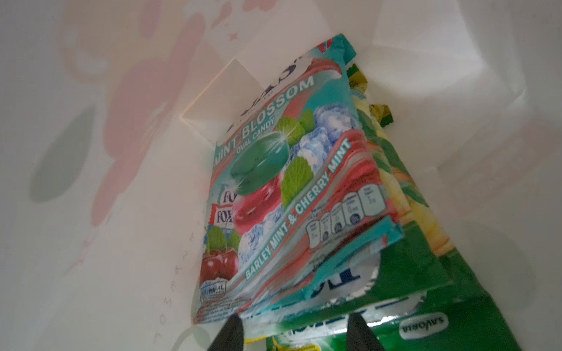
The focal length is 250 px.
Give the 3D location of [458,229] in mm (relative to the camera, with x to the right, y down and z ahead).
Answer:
(113, 32, 150)

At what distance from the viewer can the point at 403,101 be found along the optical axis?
192 mm

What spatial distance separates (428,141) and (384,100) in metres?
0.050

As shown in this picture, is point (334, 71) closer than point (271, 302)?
No

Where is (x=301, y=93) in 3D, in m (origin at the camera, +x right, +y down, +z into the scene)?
(0.014, -0.049, 0.160)

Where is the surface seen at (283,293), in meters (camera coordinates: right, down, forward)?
(0.002, 0.053, 0.118)

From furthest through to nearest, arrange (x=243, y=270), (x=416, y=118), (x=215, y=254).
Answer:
(x=416, y=118), (x=215, y=254), (x=243, y=270)

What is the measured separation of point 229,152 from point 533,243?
0.633ft

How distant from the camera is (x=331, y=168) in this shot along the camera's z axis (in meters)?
0.123

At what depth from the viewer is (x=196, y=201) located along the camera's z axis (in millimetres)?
188

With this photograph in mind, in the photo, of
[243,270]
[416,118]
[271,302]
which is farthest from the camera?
[416,118]

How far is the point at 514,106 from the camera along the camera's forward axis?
146 mm

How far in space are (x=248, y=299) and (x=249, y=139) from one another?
0.097m

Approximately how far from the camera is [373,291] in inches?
3.87

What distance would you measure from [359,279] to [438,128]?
128 mm

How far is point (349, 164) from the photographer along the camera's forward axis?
0.380ft

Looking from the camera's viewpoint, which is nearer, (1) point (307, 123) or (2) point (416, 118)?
(1) point (307, 123)

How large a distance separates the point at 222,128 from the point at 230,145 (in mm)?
31

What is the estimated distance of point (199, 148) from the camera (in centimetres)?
20.7

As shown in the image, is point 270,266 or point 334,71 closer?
point 270,266

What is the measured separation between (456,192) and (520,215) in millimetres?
33

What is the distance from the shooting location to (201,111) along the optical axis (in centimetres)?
20.6

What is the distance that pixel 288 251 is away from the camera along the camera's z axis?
0.409ft
